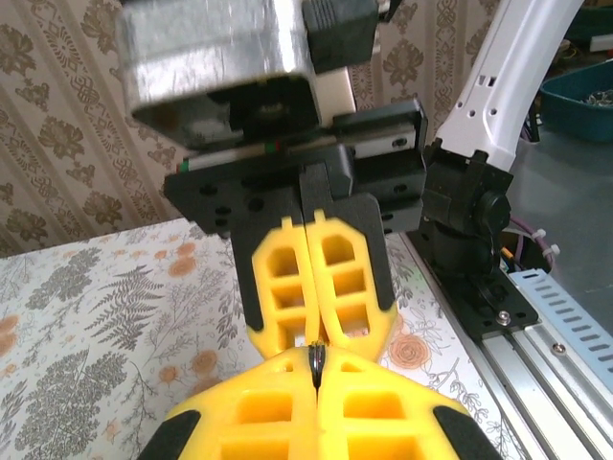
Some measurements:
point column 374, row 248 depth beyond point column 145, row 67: 4.6 cm.
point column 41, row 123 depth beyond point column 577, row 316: 20.9 cm.
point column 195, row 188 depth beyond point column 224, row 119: 3.6 cm.
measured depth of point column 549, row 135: 64.7 cm.
